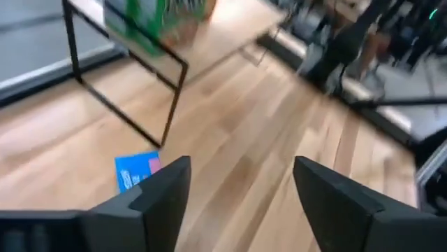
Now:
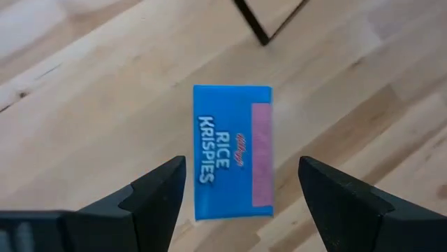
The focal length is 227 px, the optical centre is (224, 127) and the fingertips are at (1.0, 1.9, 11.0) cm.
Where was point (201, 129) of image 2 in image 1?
[123, 178]
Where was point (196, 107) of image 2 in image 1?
[118, 167]
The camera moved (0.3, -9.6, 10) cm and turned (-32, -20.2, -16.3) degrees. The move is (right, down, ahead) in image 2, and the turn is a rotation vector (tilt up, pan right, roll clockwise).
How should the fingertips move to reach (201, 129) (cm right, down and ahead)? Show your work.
Same point in image 1: (123, 178)
Lens distortion: small
With the camera's turn undone = (123, 178) rotated by (32, 20.2, 16.3) degrees = (215, 30)
Disparity in y = 30 − 129 = -99 px
Pixels from centre = 30 − 127 = -97 px
Depth = (focal length × move down − pixels from centre × move ahead) ÷ disparity = (227 × (-9.6) − (-97) × 10) ÷ (-99) = (-2179.2 − (-970)) ÷ (-99) = -1209.2 ÷ (-99) = 12.2 cm
Right of the camera = (x − centre x) × depth ÷ focal length = (201 − 224) × 12.2 ÷ 227 = -1.2 cm
Down from the camera = (y − centre y) × depth ÷ focal length = (129 − 127) × 12.2 ÷ 227 = 0.1 cm
Offset = (right, down, depth) − fingertips = (-1.2, 0.1, 12.2) − (1.0, 1.9, 11.0) = (-2.2, -1.8, 1.2) cm
Between the fingers? no
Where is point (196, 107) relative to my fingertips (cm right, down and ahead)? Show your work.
Same point in image 1: (118, 167)
Lens distortion: small
With the camera's turn undone = (118, 167) rotated by (32, 20.2, 16.3) degrees = (212, 17)
Disparity in y = 17 − 107 = -90 px
Pixels from centre = 17 − 127 = -110 px
Depth = (focal length × move down − pixels from centre × move ahead) ÷ disparity = (227 × (-9.6) − (-110) × 10) ÷ (-90) = (-2179.2 − (-1100)) ÷ (-90) = -1079.2 ÷ (-90) = 12.0 cm
Right of the camera = (x − centre x) × depth ÷ focal length = (196 − 224) × 12.0 ÷ 227 = -1.5 cm
Down from the camera = (y − centre y) × depth ÷ focal length = (107 − 127) × 12.0 ÷ 227 = -1.1 cm
Offset = (right, down, depth) − fingertips = (-1.5, -1.1, 12.0) − (1.0, 1.9, 11.0) = (-2.5, -3.0, 1.0) cm
Between the fingers? no
